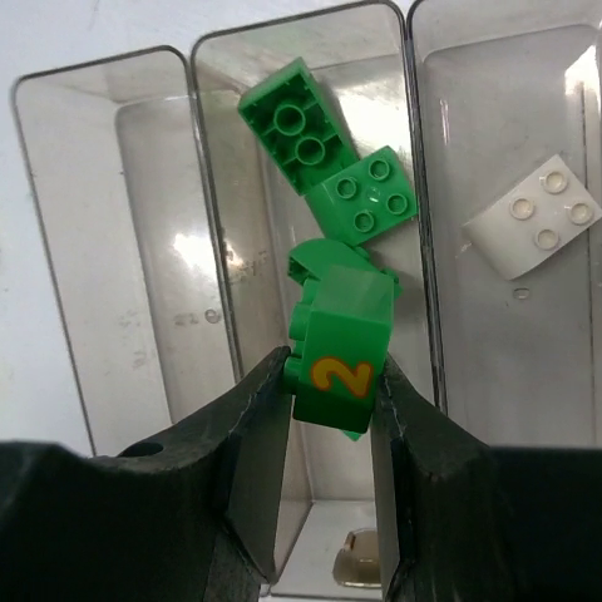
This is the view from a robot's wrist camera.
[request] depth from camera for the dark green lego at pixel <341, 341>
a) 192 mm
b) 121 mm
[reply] b
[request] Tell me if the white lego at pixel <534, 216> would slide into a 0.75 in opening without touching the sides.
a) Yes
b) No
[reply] b
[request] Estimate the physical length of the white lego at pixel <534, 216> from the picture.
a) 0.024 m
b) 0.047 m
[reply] b
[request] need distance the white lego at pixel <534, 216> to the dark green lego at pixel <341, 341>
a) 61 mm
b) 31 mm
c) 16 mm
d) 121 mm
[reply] d
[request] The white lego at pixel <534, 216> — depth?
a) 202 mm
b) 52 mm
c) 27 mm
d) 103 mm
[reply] a
